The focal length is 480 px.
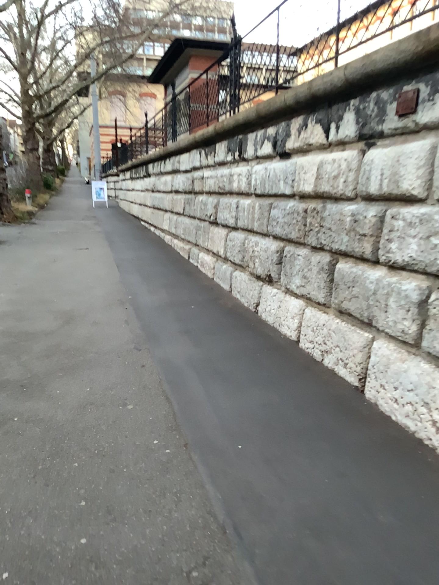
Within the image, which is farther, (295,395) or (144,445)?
(295,395)

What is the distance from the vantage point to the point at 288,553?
6.37 ft

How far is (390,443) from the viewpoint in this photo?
2.78 m

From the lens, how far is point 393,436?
9.38 feet

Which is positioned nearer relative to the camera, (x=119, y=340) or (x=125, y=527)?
(x=125, y=527)

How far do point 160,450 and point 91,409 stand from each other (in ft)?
2.33

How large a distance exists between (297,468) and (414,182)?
6.20ft

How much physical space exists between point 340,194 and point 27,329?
3.26 meters

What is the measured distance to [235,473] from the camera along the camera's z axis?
2482mm

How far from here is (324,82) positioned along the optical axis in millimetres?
4004

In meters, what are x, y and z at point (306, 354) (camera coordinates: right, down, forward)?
(0.77, 0.60, 4.25)

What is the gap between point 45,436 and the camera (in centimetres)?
286

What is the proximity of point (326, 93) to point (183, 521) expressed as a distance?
3.41m

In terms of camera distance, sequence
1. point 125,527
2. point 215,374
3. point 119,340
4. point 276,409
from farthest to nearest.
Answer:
point 119,340 > point 215,374 > point 276,409 > point 125,527

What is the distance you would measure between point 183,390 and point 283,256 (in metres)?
1.99

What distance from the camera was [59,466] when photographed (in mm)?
2555

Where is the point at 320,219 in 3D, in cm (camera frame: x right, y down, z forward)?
(89, -58, 424)

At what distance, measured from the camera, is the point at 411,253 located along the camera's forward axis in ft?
10.2

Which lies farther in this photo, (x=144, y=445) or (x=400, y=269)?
(x=400, y=269)

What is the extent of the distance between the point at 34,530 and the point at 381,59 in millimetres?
3442

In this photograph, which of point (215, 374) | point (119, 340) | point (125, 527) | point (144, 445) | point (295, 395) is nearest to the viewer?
point (125, 527)

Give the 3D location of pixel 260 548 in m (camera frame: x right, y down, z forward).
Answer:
(0.17, 1.07, 1.97)

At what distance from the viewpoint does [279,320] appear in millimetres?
4922
